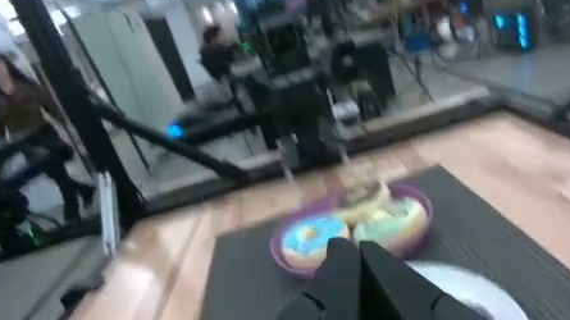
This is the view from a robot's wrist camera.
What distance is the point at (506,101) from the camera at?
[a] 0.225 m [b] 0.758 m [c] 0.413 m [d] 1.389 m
[b] 0.758 m
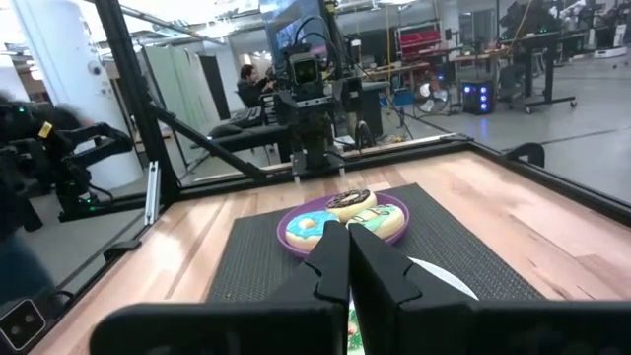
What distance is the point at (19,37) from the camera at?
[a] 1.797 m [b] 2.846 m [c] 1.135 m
[b] 2.846 m
